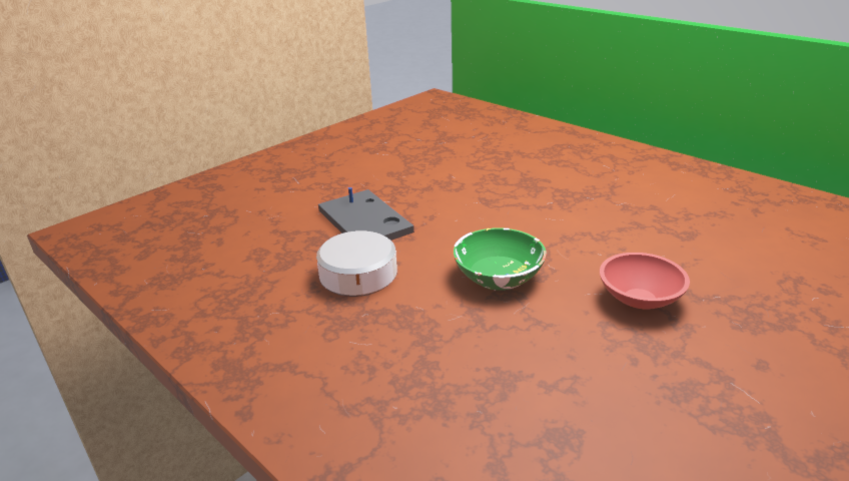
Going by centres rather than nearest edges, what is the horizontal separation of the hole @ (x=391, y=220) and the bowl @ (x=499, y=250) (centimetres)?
roughly 16.5 cm
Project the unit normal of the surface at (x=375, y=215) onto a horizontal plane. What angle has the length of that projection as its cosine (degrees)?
roughly 90°
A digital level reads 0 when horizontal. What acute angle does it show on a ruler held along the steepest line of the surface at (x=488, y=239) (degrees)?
roughly 61°
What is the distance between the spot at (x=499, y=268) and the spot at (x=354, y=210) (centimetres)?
roughly 21.7 cm
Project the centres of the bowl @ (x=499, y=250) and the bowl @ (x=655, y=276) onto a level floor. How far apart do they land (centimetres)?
roughly 14.7 cm
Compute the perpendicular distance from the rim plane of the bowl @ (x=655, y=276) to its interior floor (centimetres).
roughly 2.7 cm
